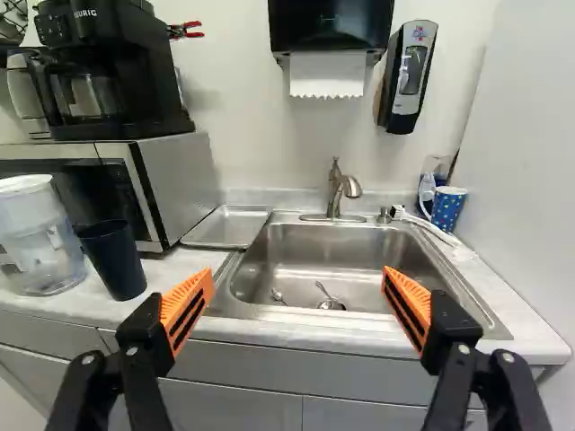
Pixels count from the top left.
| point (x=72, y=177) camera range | 509 millimeters |
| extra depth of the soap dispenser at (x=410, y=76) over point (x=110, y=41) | 181 millimeters |
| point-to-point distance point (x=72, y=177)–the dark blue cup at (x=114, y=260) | 280 millimeters |
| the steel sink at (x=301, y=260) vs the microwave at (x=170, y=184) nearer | the microwave |
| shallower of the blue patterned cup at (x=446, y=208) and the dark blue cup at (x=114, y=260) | the dark blue cup |
